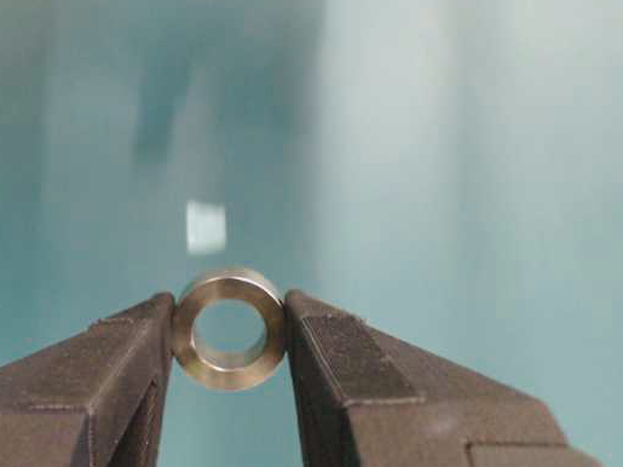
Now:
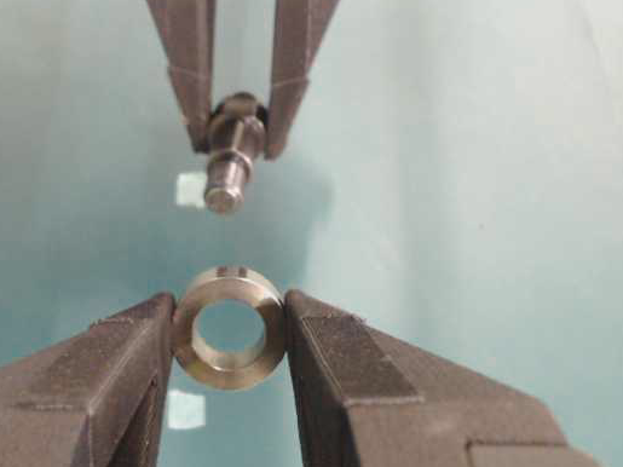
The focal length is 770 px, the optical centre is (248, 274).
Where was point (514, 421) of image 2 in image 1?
on the gripper
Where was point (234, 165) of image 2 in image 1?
moved
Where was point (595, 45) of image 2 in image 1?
out of view
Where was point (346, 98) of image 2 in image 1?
out of view
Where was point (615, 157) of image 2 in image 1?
out of view
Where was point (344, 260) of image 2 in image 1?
[416, 103]
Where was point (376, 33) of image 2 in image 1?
out of view
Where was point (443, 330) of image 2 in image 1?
[523, 176]
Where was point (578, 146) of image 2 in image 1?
out of view
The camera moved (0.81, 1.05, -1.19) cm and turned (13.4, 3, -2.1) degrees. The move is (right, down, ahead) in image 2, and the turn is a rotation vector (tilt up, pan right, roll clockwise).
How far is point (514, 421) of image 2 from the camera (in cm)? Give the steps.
In image 1: it moves with the camera, so can't triangulate
Depth by eye ~ 7.9 cm
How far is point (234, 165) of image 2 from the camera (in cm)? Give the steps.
In image 1: it moved, so can't triangulate
Depth by eye ~ 16.6 cm
